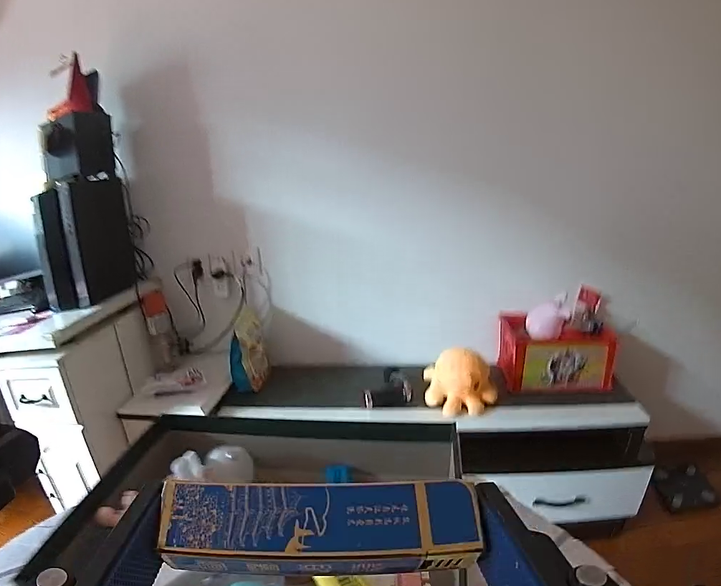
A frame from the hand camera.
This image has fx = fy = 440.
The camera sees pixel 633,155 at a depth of 1161 mm.
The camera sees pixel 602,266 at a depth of 1246 mm.
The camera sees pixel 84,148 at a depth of 1058 mm.
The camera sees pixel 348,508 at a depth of 92 mm.
